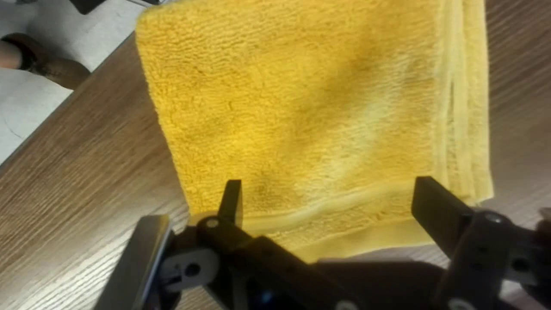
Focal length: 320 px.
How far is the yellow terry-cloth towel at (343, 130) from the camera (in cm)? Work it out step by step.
Physical span ≈ 18.1 cm
Opposite edges: (162, 130), (487, 130)
Span in pixels = 487 − 162 = 325 px
Distance from the camera = focal length × physical span / span in pixels = 320 × 18.1 / 325 = 17.8 cm
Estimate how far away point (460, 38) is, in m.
0.158
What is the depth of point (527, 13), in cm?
16.2
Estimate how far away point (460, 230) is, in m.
0.118
